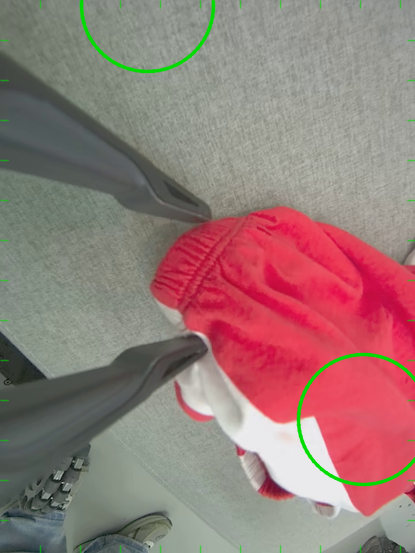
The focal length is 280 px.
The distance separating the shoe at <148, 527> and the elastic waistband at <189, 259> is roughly 99.5 cm.
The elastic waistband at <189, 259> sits 10.3 cm from the camera.
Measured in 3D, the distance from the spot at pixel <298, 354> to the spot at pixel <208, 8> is 12.4 cm.
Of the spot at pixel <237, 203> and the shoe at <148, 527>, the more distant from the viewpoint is the shoe at <148, 527>.
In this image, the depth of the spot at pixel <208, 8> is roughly 9.5 cm.
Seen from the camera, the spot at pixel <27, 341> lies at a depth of 14.5 cm.
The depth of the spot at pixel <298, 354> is 8.9 cm.
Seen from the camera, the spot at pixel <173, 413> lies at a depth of 18.8 cm.
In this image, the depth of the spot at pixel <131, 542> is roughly 75.9 cm.
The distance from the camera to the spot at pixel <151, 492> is 75.5 cm.
